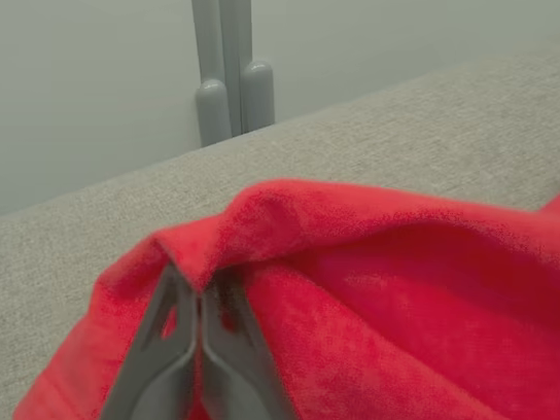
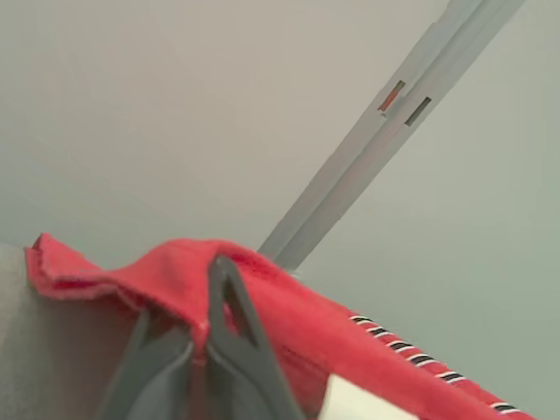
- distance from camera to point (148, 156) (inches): 20
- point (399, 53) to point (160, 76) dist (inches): 9
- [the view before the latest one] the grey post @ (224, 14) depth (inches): 22
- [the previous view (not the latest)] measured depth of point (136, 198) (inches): 10
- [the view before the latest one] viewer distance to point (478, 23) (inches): 30
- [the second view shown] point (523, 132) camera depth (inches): 24
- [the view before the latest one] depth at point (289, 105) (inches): 27
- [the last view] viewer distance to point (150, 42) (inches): 17
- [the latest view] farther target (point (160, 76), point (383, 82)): point (383, 82)
